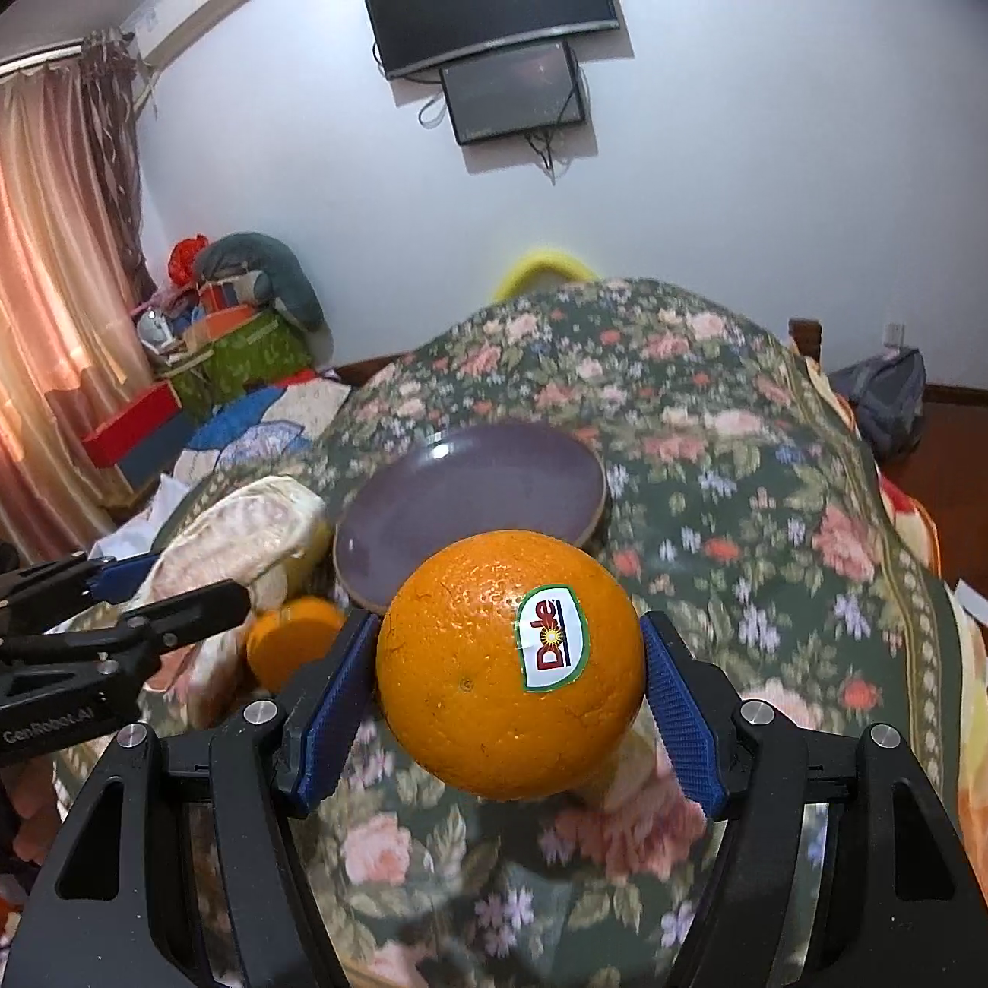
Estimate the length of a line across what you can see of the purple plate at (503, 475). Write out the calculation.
True span ≈ 19.8 cm
Edge pixels: (334, 550), (600, 459)
Apparent span = √((600 − 334)² + (550 − 459)²) = 281 px
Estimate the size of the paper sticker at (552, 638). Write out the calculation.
True span ≈ 2.1 cm
Edge pixels: (543, 586), (561, 686)
Apparent span = √((561 − 543)² + (686 − 586)²) = 102 px
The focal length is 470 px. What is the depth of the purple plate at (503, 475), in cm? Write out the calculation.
Distance = focal length × true span / apparent span = 470 × 19.8 / 281 = 33.1 cm
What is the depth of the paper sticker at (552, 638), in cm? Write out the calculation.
Distance = focal length × true span / apparent span = 470 × 2.1 / 102 = 9.7 cm
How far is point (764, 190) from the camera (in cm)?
102.6
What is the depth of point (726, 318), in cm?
56.6
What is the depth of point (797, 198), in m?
1.003
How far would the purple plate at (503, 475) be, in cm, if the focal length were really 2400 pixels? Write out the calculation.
Distance = focal length × true span / apparent span = 2400 × 19.8 / 281 = 169.1 cm
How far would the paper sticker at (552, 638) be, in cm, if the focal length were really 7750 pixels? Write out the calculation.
Distance = focal length × true span / apparent span = 7750 × 2.1 / 102 = 159.6 cm
